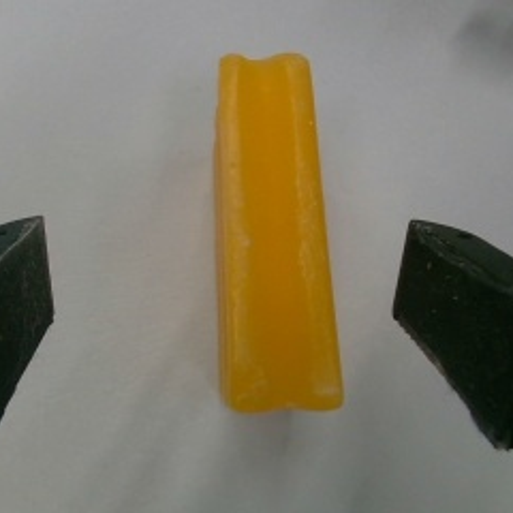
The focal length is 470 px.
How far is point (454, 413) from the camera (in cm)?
18.1
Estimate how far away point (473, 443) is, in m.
0.18
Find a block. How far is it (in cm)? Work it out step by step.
Position in the image: (276, 227)
Endpoints: (264, 58), (283, 408)
Span in pixels = sqrt((283 - 264)^2 + (408 - 58)^2) = 351 px
Physical span: about 10.6 cm
Depth = focal length * physical span / span in pixels = 470 * 10.6 / 351 = 14.2 cm
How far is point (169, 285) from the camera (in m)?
0.20
